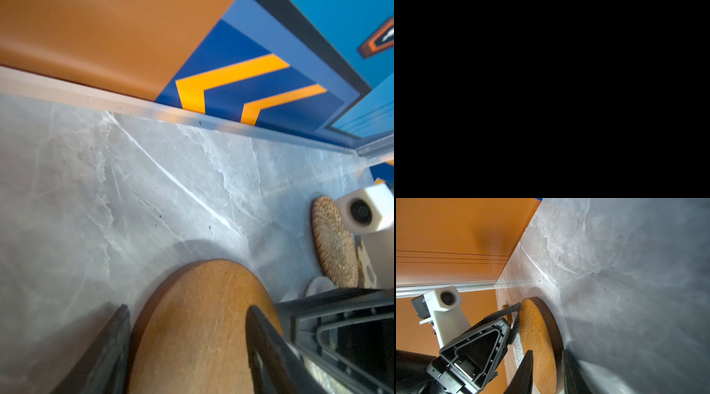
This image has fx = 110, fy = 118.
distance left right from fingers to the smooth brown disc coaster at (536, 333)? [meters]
Left by 0.012 m.
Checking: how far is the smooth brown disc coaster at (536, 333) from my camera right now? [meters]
0.121 m.
